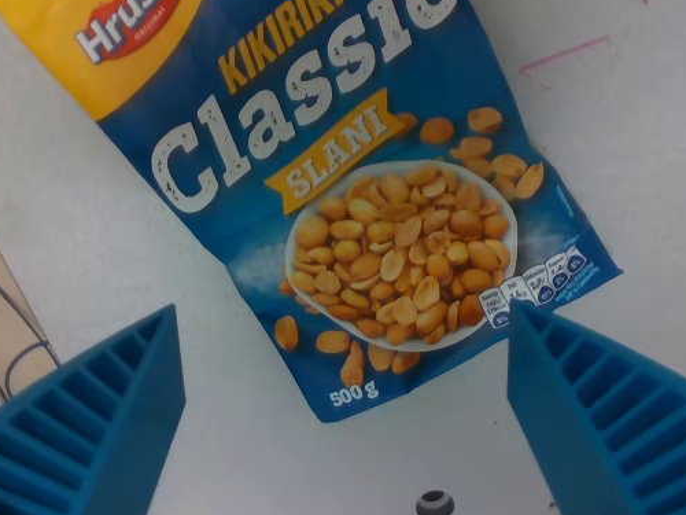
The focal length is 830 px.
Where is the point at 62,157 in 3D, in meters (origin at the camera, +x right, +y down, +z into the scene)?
(-0.111, -0.040, 0.332)

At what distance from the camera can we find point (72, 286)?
0.354 metres

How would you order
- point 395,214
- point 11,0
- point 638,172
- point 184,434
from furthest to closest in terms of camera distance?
point 184,434 → point 638,172 → point 395,214 → point 11,0

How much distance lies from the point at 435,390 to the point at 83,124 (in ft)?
0.627

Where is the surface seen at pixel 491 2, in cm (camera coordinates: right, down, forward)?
(5.5, -9.5, 31.4)

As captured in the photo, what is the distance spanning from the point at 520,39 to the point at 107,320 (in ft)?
0.677

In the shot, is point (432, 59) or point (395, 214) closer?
point (432, 59)

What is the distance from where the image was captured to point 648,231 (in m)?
0.354

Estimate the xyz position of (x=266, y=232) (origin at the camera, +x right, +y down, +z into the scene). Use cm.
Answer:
(-2.9, -1.0, 32.2)

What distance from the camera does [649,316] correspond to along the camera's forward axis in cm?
37.0

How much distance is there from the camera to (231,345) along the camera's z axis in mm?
367

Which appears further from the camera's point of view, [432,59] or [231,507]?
[231,507]

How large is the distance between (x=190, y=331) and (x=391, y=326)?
0.090 metres

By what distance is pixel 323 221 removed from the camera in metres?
0.318

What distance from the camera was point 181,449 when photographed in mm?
388

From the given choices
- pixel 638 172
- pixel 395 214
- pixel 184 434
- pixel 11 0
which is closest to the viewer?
pixel 11 0

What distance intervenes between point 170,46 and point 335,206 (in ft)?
0.269

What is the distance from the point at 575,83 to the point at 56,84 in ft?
0.655

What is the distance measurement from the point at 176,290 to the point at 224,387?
5.2 cm

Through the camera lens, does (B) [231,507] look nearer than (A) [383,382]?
No

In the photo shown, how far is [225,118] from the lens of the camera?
0.300 metres

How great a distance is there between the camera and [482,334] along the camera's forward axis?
13.79 inches

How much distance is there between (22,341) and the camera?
0.363 metres
